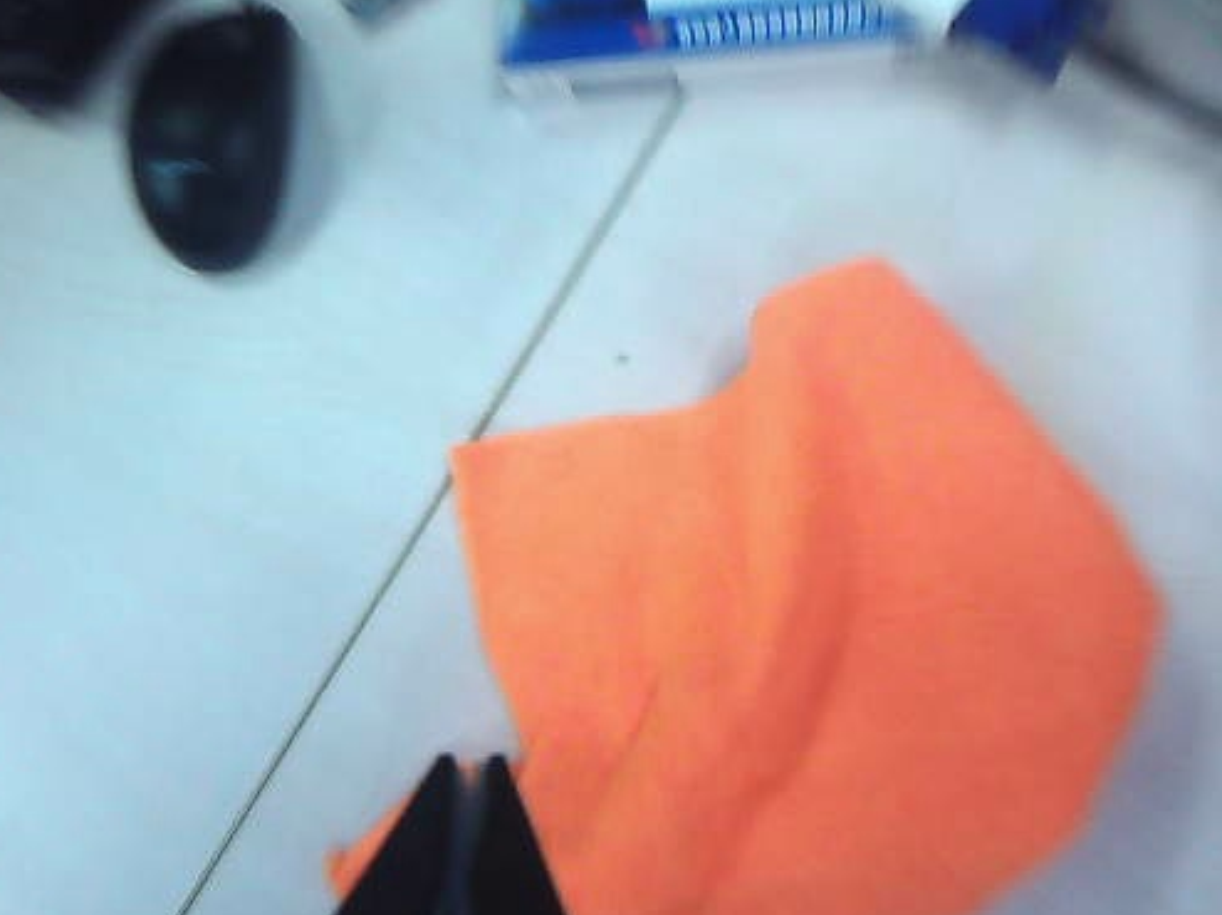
object length the black mouse (millimetres) ... 102
measured depth of the black mouse (millimetres) ... 421
the black mouse aperture needed (millimetres) ... 60
